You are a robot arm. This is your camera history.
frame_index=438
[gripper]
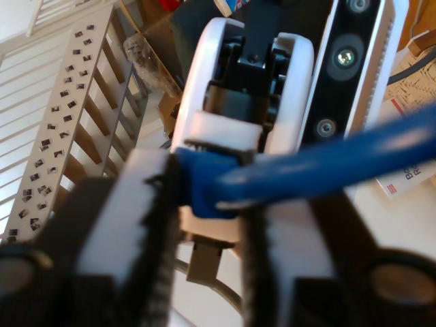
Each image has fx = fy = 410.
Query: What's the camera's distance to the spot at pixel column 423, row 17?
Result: 5.8 ft
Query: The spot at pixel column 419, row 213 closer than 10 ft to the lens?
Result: Yep
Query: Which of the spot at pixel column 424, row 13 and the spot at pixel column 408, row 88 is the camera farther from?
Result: The spot at pixel column 424, row 13
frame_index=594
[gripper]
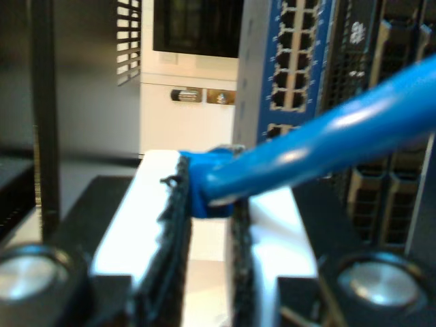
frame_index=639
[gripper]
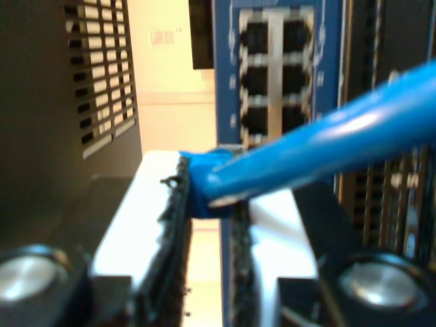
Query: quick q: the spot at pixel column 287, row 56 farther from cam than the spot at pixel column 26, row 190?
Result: Nope
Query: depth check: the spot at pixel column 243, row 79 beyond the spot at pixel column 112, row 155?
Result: Nope
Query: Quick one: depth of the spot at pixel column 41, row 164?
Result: 1.1 ft
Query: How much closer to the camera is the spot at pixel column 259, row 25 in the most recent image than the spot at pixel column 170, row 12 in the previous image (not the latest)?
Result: 7.7 ft
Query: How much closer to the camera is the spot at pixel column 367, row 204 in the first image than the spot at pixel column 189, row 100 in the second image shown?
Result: 4.5 ft
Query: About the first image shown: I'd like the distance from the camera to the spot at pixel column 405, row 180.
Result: 4.5 ft
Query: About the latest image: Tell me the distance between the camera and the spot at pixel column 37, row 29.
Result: 1.1 ft
